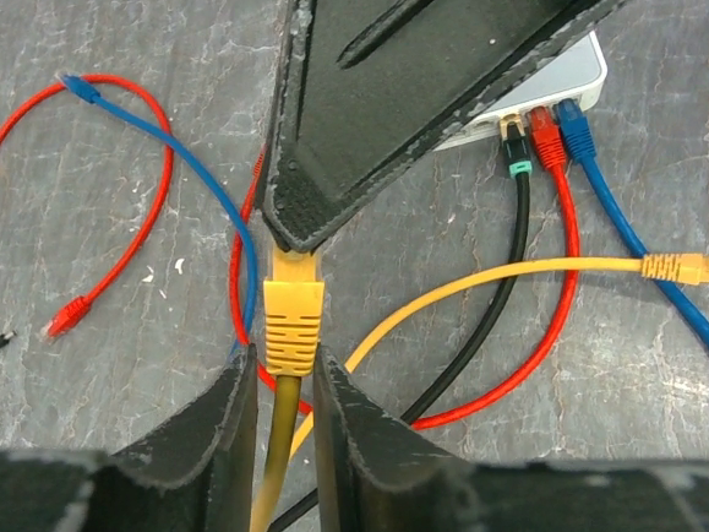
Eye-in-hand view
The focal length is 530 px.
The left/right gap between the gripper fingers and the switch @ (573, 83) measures 0.152 meters right.
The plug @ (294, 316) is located 0.035 meters from the end effector's fingertips.
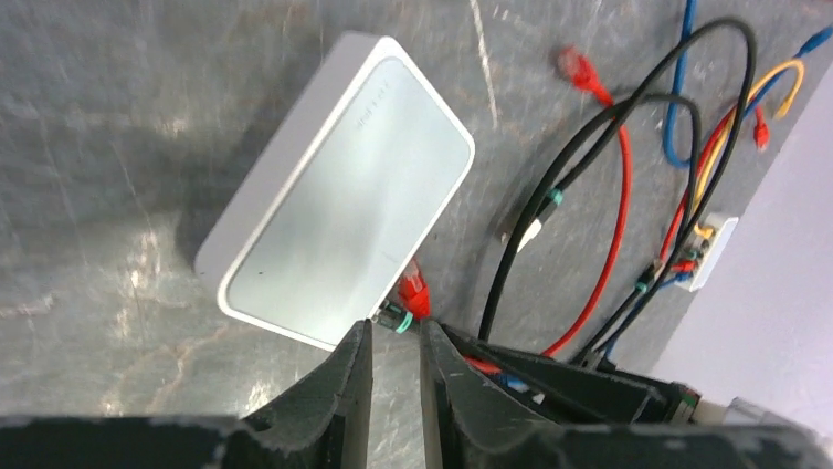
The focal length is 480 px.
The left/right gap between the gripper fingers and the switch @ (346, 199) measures 0.017 meters left.
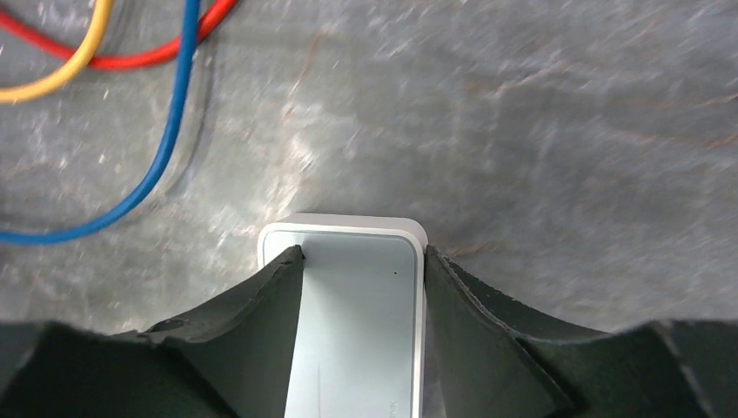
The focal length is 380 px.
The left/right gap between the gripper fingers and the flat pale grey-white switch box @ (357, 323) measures 0.003 meters left.
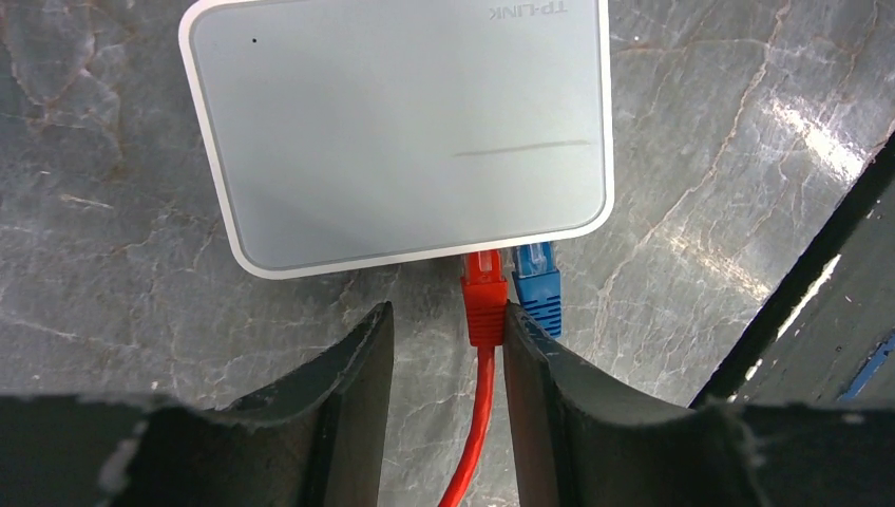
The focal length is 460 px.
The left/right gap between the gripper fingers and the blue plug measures 0.028 meters right.
